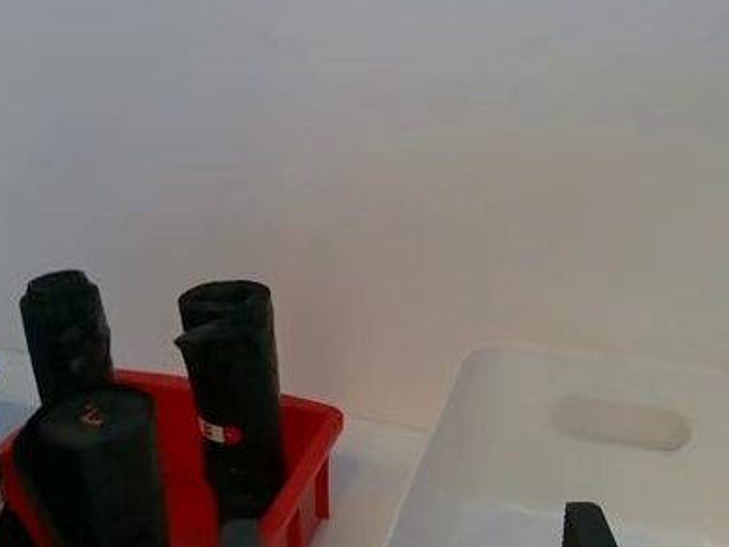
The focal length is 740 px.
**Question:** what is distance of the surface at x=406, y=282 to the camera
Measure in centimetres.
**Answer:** About 51.5cm.

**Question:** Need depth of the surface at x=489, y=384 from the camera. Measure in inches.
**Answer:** About 17.4in.

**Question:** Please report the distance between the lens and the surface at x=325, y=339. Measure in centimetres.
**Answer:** About 55.4cm.

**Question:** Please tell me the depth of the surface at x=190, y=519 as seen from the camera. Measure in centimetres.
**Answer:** About 46.3cm.

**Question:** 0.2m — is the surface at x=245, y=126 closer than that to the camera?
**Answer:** No.

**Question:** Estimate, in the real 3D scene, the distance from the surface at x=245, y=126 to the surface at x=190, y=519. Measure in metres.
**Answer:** About 0.260m.

